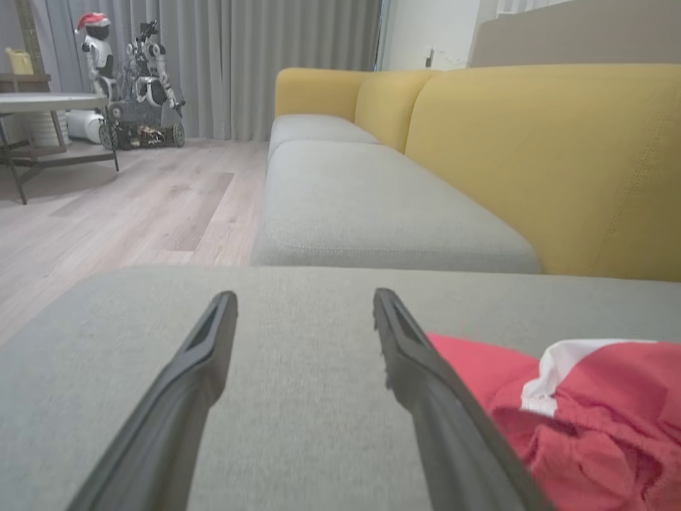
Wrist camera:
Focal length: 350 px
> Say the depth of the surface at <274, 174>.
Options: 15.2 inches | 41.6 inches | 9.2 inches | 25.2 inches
41.6 inches
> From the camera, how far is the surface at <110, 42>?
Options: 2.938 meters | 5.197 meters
2.938 meters
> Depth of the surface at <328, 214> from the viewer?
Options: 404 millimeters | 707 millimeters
707 millimeters
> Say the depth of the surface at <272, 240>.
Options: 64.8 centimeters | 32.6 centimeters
64.8 centimeters
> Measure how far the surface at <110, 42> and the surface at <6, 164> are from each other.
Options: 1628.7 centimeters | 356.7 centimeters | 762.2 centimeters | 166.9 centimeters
166.9 centimeters
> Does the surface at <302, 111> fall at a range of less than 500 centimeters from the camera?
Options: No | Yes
Yes
